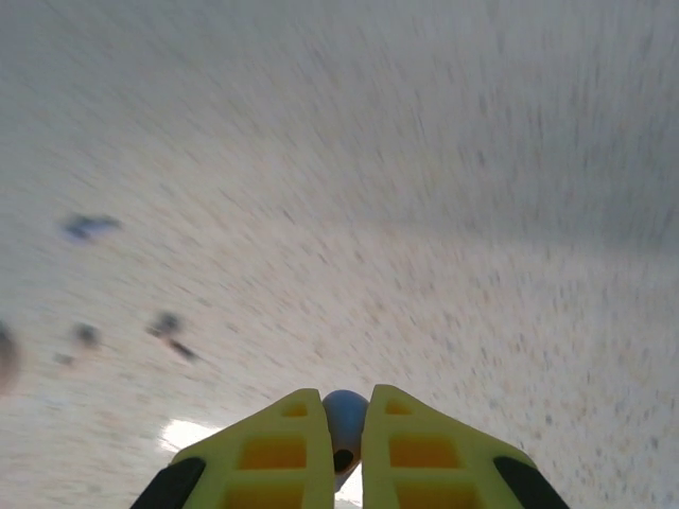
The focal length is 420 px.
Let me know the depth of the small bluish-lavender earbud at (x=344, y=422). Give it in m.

0.082 meters

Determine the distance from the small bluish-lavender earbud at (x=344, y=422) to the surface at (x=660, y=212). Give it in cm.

21.8 centimeters

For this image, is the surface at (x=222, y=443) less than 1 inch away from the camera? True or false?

false

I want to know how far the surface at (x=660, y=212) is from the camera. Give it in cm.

21.3 centimeters

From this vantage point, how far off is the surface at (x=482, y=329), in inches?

8.8 inches

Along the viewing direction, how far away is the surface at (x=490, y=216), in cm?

22.7 centimeters

